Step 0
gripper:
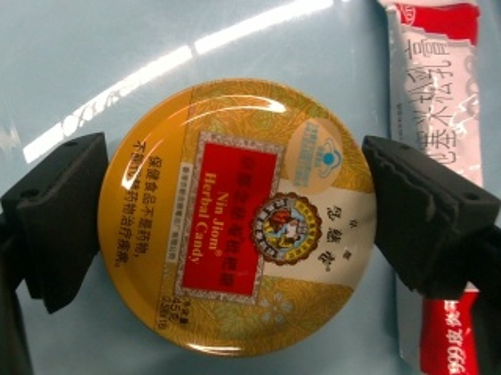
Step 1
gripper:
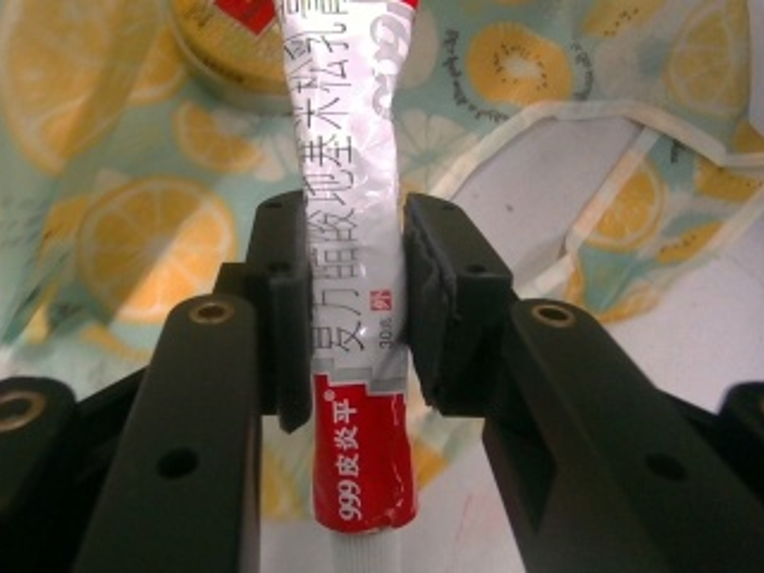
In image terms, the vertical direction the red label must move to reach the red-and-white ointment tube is up.
